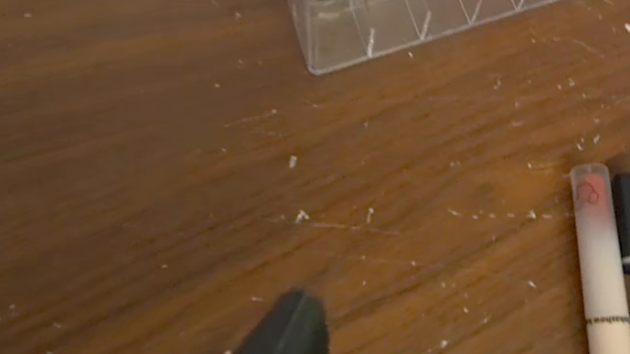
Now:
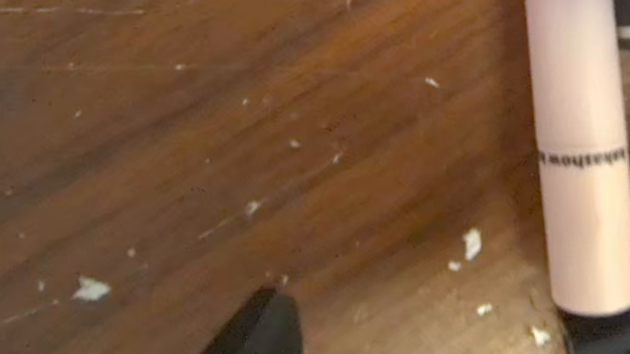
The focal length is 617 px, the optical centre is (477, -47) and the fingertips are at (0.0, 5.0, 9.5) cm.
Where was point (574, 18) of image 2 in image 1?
[601, 249]
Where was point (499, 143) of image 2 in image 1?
[565, 320]
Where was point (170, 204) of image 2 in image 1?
[404, 337]
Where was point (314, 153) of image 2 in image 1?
[475, 316]
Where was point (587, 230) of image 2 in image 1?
out of view
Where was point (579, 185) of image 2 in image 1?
[608, 332]
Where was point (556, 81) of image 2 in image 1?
[594, 280]
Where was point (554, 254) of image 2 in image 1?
out of view
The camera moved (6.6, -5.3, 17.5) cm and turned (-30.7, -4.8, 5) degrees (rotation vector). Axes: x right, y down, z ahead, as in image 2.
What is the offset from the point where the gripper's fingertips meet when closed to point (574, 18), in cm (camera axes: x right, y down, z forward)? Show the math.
In image 1: (601, 249)
Lens distortion: small, but non-square pixels can throw off triangulation
Estimated depth ≈ 12.8 cm
Right of the camera = (x − centre x) × depth ÷ focal length = (574 − 477) × 12.8 ÷ 617 = 2.0 cm
Down from the camera = (y − centre y) × depth ÷ focal length = (18 − (-47)) × 12.8 ÷ 617 = 1.3 cm
Offset = (right, down, depth) − fingertips = (2.0, 1.3, 12.8) − (0.0, 5.0, 9.5) = (2.0, -3.7, 3.3) cm
Is that point where the fingertips would close? no
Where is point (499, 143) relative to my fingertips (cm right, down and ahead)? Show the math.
In image 1: (565, 320)
Lens distortion: small, but non-square pixels can throw off triangulation
Estimated depth ≈ 14.1 cm
Right of the camera ≈ 0.5 cm
Down from the camera ≈ 4.0 cm
Offset = (right, down, depth) − fingertips = (0.5, 4.0, 14.1) − (0.0, 5.0, 9.5) = (0.5, -1.0, 4.6) cm
Is that point where the fingertips would close? no
